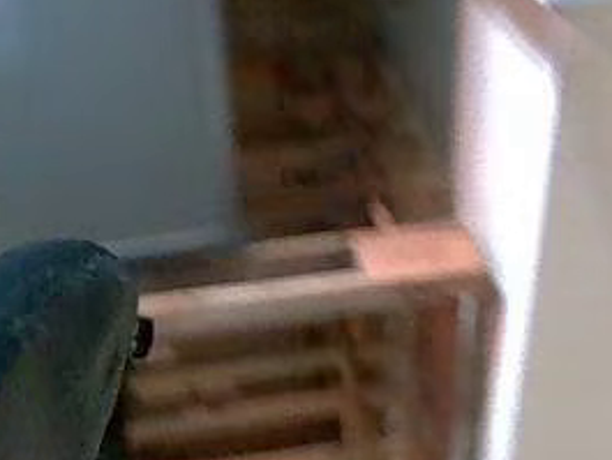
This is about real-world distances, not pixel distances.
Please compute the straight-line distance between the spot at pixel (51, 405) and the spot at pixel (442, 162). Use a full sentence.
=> From the spot at pixel (51, 405) to the spot at pixel (442, 162) it is 34.8 cm.
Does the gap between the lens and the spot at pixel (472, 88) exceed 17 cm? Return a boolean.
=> True
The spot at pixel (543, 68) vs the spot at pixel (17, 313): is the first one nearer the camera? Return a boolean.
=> False
